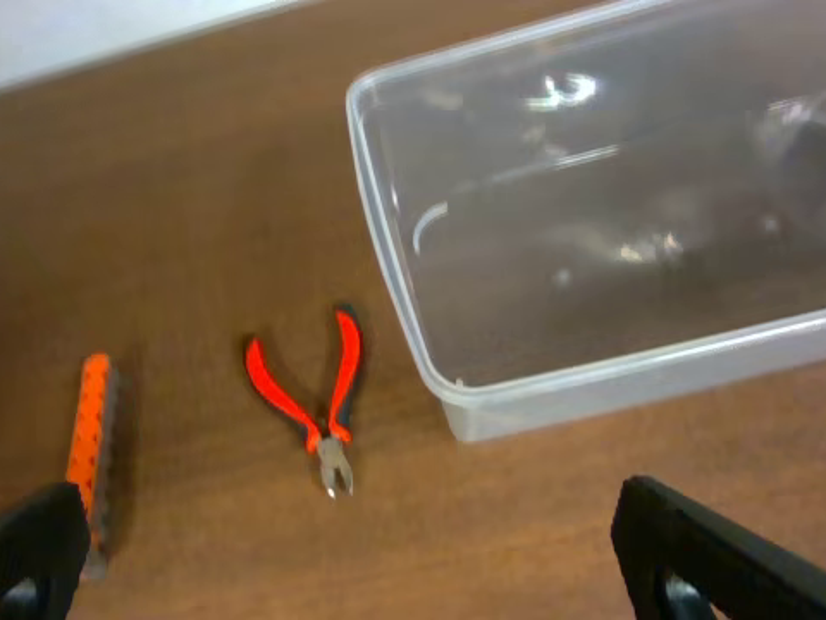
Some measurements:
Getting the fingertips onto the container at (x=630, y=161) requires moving 0.177 m to the right, 0.002 m up and 0.292 m forward.
